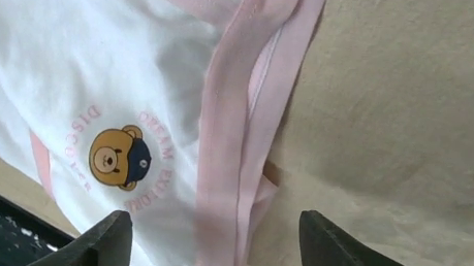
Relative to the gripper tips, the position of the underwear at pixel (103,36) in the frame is higher.
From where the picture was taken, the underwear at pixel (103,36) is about 15.0 cm away.
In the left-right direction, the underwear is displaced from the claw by 3.7 cm left.
